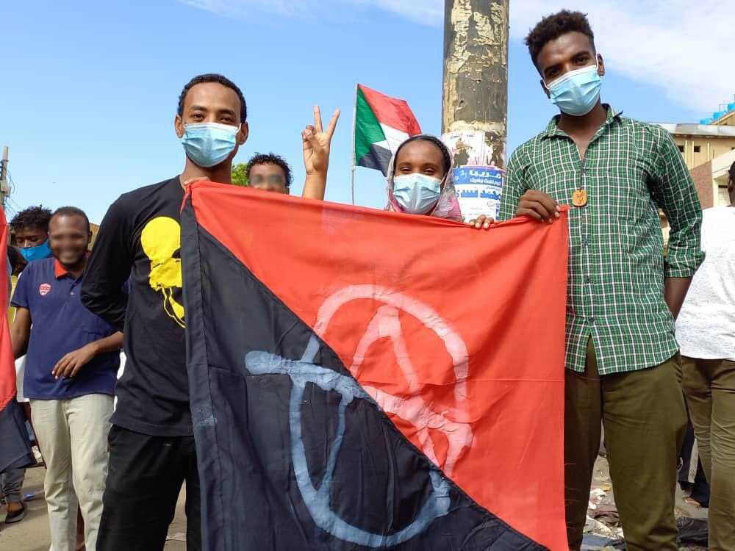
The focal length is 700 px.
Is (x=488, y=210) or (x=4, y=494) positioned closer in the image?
(x=488, y=210)

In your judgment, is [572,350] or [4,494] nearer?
[572,350]

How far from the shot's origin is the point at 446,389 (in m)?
2.61

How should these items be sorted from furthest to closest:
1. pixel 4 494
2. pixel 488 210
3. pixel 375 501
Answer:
pixel 4 494 > pixel 488 210 > pixel 375 501

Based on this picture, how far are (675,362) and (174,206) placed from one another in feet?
6.36

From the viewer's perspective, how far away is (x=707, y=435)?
434cm

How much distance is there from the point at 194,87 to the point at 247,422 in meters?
1.33

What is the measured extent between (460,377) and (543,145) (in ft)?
3.28

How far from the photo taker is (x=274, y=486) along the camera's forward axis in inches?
89.7

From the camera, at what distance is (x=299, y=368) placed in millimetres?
2438

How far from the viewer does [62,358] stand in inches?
145

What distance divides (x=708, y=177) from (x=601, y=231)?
29.0 metres

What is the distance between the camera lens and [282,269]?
254 centimetres

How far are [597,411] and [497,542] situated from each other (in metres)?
0.62

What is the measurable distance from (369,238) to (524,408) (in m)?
0.87

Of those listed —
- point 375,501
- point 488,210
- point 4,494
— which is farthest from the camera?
point 4,494

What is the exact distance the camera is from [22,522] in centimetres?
503

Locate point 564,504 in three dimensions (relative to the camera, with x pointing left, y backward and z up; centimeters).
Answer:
(-73, -259, -85)

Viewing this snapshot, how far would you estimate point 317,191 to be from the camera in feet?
10.1

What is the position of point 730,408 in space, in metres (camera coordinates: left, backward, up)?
(-1.91, -3.66, -0.70)

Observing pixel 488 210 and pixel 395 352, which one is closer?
pixel 395 352

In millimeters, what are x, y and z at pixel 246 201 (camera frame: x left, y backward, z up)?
(443, -2551, 271)

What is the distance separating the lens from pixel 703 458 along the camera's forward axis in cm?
431
